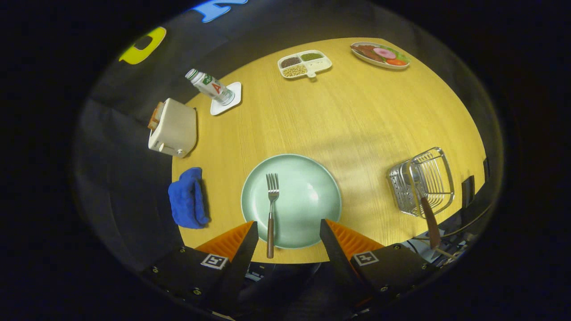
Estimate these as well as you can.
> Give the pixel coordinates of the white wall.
No white wall in view
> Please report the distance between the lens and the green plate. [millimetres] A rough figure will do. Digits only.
259
